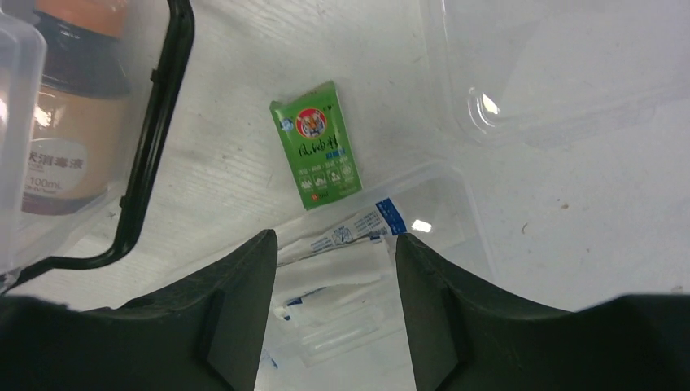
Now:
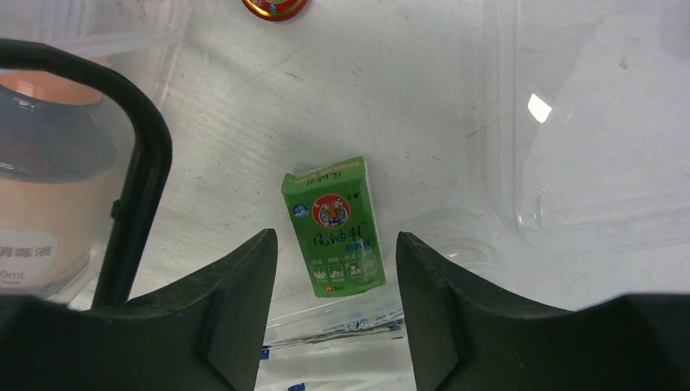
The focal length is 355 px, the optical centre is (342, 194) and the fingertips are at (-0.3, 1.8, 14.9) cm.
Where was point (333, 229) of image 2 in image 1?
[314, 139]
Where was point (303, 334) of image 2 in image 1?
[296, 250]
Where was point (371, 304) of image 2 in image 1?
[352, 214]
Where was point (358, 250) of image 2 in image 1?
[336, 157]
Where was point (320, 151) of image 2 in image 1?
[299, 82]
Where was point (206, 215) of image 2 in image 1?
[206, 150]
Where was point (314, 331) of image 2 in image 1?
[305, 245]
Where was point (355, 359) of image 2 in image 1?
[342, 269]
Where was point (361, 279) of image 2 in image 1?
[341, 185]
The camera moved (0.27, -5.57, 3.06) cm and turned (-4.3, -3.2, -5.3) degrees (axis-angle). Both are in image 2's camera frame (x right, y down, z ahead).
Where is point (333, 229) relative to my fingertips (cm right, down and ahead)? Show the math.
In image 1: (314, 139)
Lens distortion: small
Without the rotation = (314, 139) rotated by (4.3, 3.2, 5.3) degrees = (340, 110)
Parallax in y = 110 − 229 = -119 px
Pixels from centre = 110 − 194 = -84 px
Depth = (focal length × move down − pixels from centre × move ahead) ÷ parallax = (355 × (-5.57) − (-84) × 3.06) ÷ (-119) = (-1977.35 − (-257.04)) ÷ (-119) = -1720.31 ÷ (-119) = 14.5 cm
Right of the camera = (x − centre x) × depth ÷ focal length = (333 − 342) × 14.5 ÷ 355 = -0.4 cm
Down from the camera = (y − centre y) × depth ÷ focal length = (229 − 194) × 14.5 ÷ 355 = 1.4 cm
Offset = (right, down, depth) − fingertips = (-0.4, 1.4, 14.5) − (-0.3, 1.8, 14.9) = (-0.1, -0.4, -0.4) cm
Between the fingers? yes
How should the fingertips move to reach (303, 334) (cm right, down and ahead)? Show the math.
In image 1: (296, 250)
Lens distortion: small
Without the rotation = (296, 250) rotated by (4.3, 3.2, 5.3) degrees = (313, 219)
Parallax in y = 219 − 334 = -115 px
Pixels from centre = 219 − 194 = 25 px
Depth = (focal length × move down − pixels from centre × move ahead) ÷ parallax = (355 × (-5.57) − 25 × 3.06) ÷ (-115) = (-1977.35 − 76.5) ÷ (-115) = -2053.85 ÷ (-115) = 17.9 cm
Right of the camera = (x − centre x) × depth ÷ focal length = (303 − 342) × 17.9 ÷ 355 = -2.0 cm
Down from the camera = (y − centre y) × depth ÷ focal length = (334 − 194) × 17.9 ÷ 355 = 7.1 cm
Offset = (right, down, depth) − fingertips = (-2.0, 7.1, 17.9) − (-0.3, 1.8, 14.9) = (-1.7, 5.3, 3.0) cm
Between the fingers? no
